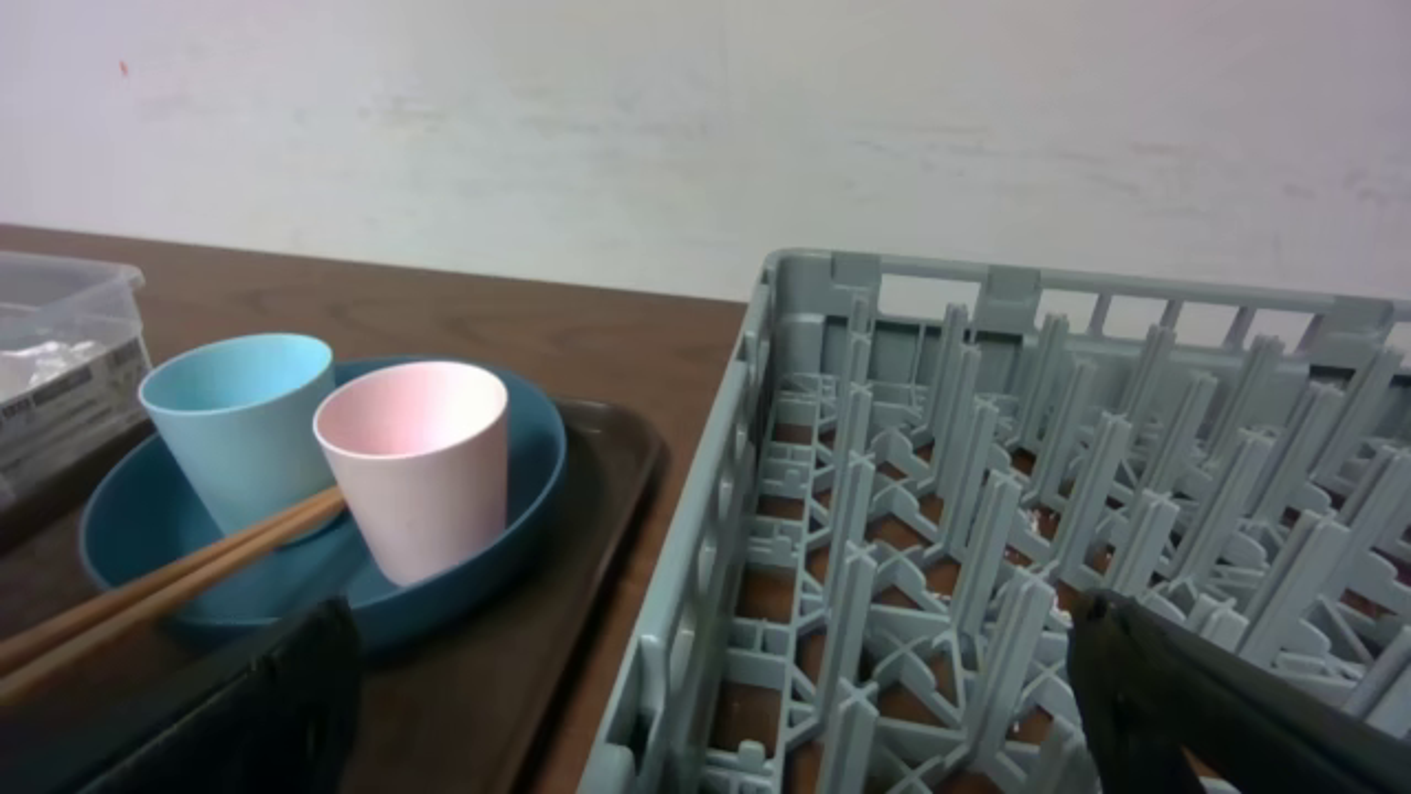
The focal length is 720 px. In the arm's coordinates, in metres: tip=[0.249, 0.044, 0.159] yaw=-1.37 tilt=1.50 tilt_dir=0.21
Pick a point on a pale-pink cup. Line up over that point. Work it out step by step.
Pale-pink cup: pixel (413, 422)
Where the gripper would land: below the image
Gap right in the image ≈ -0.133 m
Gap up in the image ≈ 0.211 m
Image right, in the arm's axes = (cos(yaw), sin(yaw)) = (cos(-1.37), sin(-1.37)) = (0.199, -0.980)
Image up, in the arm's axes = (-sin(yaw), cos(yaw)) = (0.980, 0.199)
Move = gap right * image right + gap up * image up = -0.133 * (0.199, -0.980) + 0.211 * (0.980, 0.199) = (0.180, 0.172) m
Goal = tip + move = (0.249, 0.044) + (0.180, 0.172) = (0.429, 0.216) m
Distance to move = sqrt(0.180^2 + 0.172^2) = 0.249 m
Lined up before the move (within 0.02 m)? 0.249 >= 0.02, so no
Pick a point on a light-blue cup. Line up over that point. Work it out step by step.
Light-blue cup: pixel (252, 367)
Where the gripper would land: below the image
Gap right in the image ≈ -0.216 m
Gap up in the image ≈ 0.235 m
Image right, in the arm's axes = (cos(yaw), sin(yaw)) = (cos(-1.37), sin(-1.37)) = (0.199, -0.980)
Image up, in the arm's axes = (-sin(yaw), cos(yaw)) = (0.980, 0.199)
Move = gap right * image right + gap up * image up = -0.216 * (0.199, -0.980) + 0.235 * (0.980, 0.199) = (0.187, 0.258) m
Goal = tip + move = (0.249, 0.044) + (0.187, 0.258) = (0.436, 0.302) m
Distance to move = sqrt(0.187^2 + 0.258^2) = 0.319 m
Lined up before the move (within 0.02 m)? 0.319 >= 0.02, so no
